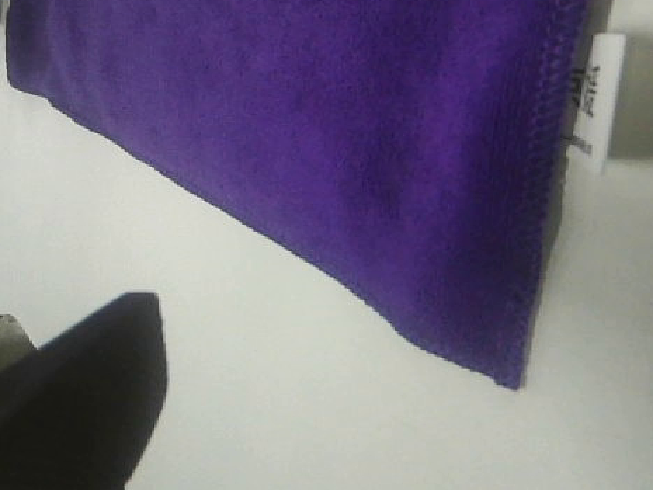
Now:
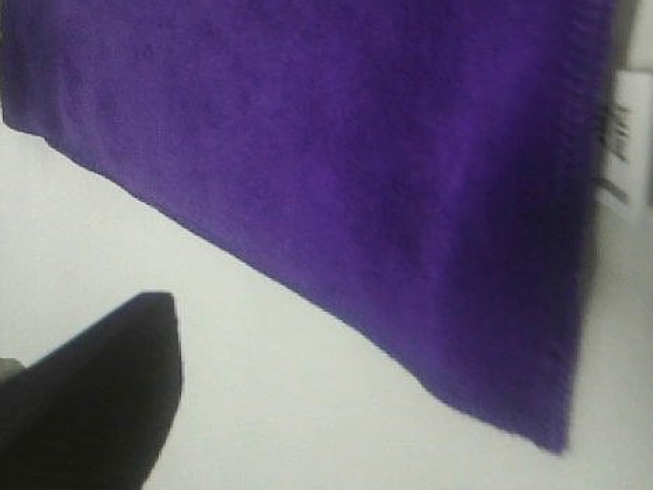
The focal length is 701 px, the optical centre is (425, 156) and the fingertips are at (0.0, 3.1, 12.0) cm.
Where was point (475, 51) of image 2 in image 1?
[463, 15]
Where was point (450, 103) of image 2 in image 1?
[436, 64]
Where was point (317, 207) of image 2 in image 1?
[305, 165]
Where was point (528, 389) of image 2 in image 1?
[490, 330]
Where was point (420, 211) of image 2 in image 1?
[402, 167]
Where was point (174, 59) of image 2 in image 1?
[177, 22]
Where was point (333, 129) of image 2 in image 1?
[325, 90]
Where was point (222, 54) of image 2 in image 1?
[223, 17]
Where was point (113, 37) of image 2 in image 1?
[119, 0]
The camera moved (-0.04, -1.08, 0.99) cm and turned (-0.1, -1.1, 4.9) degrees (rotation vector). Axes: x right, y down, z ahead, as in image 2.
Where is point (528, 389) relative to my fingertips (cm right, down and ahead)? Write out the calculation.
Match in image 1: (490, 330)
Lens distortion: small
Corrected for the turn = (490, 330) rotated by (0.1, 1.1, -4.9) degrees = (518, 322)
Parallax in y = 322 − 389 = -67 px
Pixels from centre = 322 − 156 = 166 px
Depth = (focal length × move down − pixels from centre × move ahead) ÷ parallax = (701 × (-1.08) − 166 × 0.99) ÷ (-67) = (-757.08 − 164.34) ÷ (-67) = -921.42 ÷ (-67) = 13.8 cm
Right of the camera = (x − centre x) × depth ÷ focal length = (528 − 425) × 13.8 ÷ 701 = 2.0 cm
Down from the camera = (y − centre y) × depth ÷ focal length = (389 − 156) × 13.8 ÷ 701 = 4.6 cm
From the fingertips = (right, down, depth) − fingertips = (2.0, 4.6, 13.8) − (0.0, 3.1, 12.0) = (2.0, 1.5, 1.8) cm
Would closing now pinch that exact spot? no
